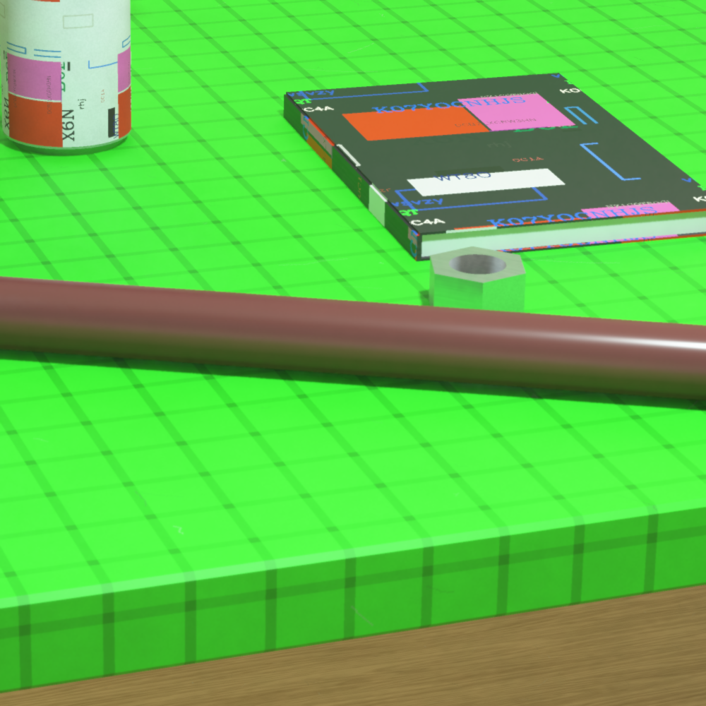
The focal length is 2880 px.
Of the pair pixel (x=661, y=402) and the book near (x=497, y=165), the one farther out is the book near (x=497, y=165).
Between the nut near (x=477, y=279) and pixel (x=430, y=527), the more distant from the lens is the nut near (x=477, y=279).
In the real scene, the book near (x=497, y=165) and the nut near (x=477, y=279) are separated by 14 cm, point to point.
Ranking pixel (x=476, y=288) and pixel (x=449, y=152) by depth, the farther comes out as pixel (x=449, y=152).
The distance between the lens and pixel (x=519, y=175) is 113 cm.
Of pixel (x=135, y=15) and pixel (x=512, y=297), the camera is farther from pixel (x=135, y=15).
